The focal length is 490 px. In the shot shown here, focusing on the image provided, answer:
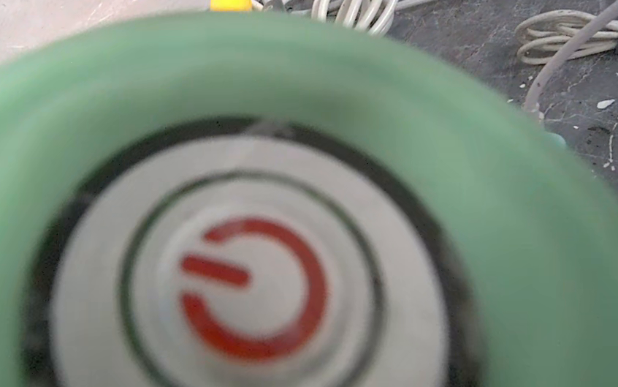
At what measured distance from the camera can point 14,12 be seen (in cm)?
41.5

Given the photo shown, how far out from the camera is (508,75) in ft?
1.173

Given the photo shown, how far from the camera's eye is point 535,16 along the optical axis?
0.358 m

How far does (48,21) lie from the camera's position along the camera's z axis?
43.8cm

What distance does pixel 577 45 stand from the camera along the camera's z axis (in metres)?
0.338
